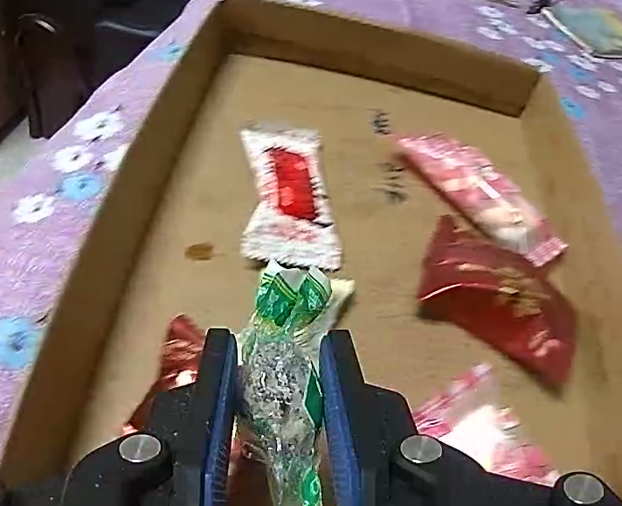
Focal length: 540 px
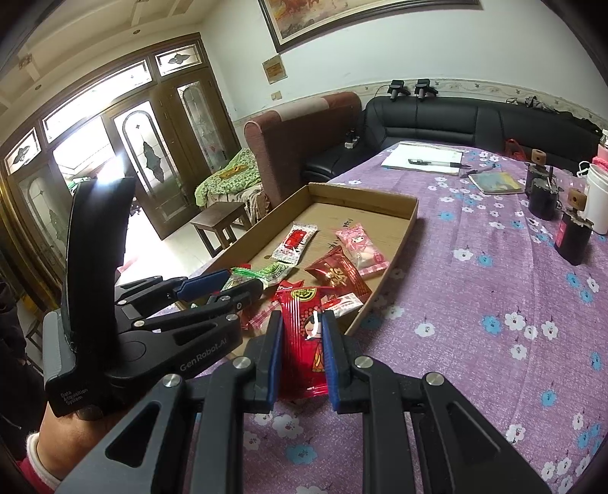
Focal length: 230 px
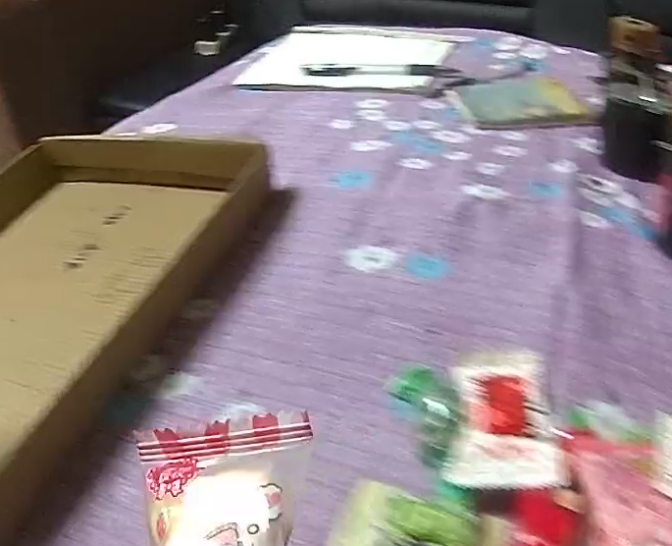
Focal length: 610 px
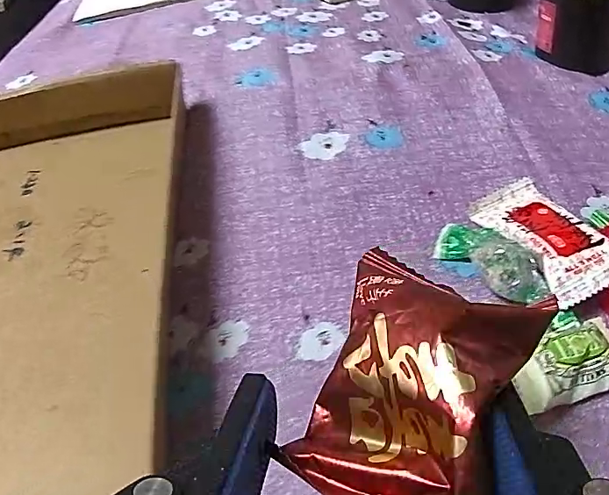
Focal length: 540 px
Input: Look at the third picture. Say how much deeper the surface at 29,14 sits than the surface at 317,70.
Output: Approx. 60.3 cm
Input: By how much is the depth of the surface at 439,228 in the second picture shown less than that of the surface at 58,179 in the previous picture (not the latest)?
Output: 15.5 cm
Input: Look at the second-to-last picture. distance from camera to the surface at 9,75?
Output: Approx. 120.3 cm
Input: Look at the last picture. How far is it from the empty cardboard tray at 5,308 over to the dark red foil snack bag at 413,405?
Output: Approx. 21.4 cm
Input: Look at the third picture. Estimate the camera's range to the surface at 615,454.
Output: Approx. 18.7 cm
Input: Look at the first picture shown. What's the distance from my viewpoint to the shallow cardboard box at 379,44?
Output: Approx. 29.7 cm
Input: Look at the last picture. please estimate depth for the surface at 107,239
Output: Approx. 25.7 cm
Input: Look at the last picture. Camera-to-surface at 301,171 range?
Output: Approx. 27.8 cm
